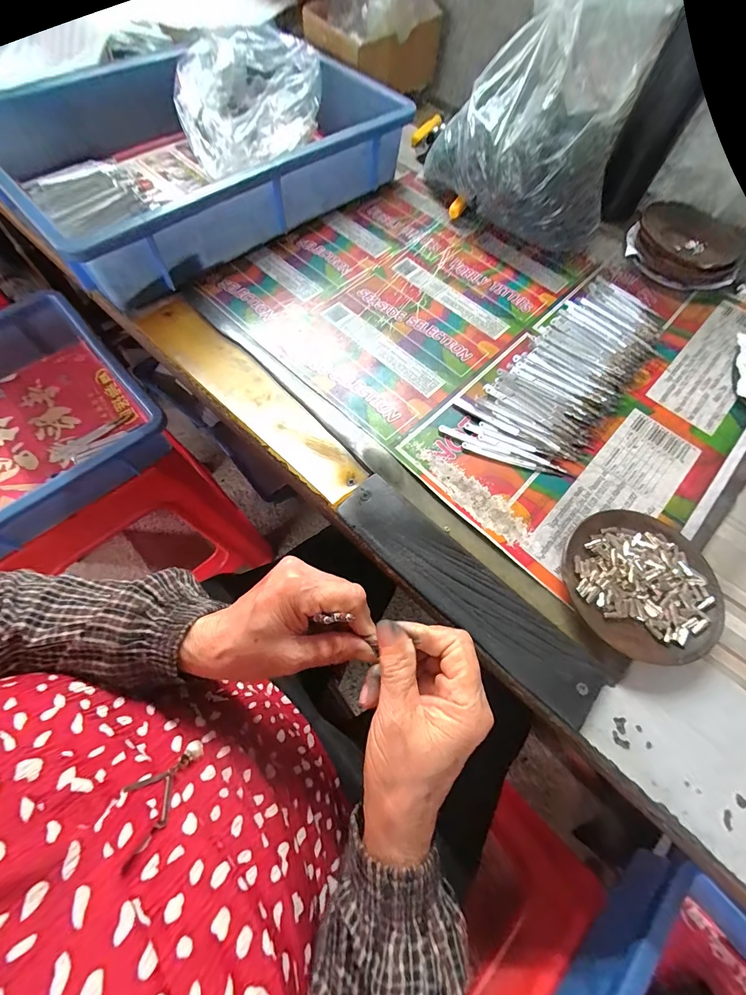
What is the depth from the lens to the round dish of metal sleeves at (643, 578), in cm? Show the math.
Opposite edges: (566, 588), (720, 588)
Real span across the line of sight ≈ 12.2 cm
Span in the image = 720 - 566 = 154 px
Focal length ≈ 380 px
Depth = focal length * real span / span in the image = 380 * 12.2 / 154 = 30.1 cm
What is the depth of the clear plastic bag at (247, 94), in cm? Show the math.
Opposite edges: (246, 27), (246, 172)
Real span across the line of sight ≈ 17.2 cm
Span in the image = 172 - 27 = 145 px
Depth = focal length * real span / span in the image = 380 * 17.2 / 145 = 45.1 cm
